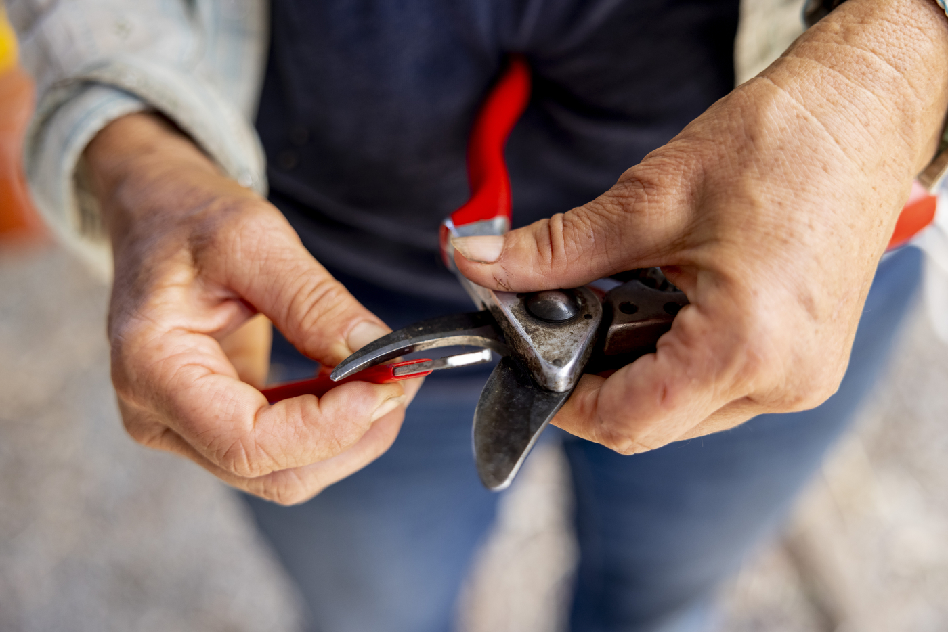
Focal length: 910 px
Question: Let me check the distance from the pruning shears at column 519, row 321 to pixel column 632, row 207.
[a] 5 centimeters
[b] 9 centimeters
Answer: a

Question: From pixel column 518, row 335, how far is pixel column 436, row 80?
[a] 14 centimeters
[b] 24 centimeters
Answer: a

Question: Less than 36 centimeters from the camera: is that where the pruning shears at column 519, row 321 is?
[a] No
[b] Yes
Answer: b

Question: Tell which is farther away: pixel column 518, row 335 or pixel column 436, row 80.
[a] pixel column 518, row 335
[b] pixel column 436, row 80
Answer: b

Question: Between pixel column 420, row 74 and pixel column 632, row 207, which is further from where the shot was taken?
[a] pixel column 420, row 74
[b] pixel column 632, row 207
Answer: a

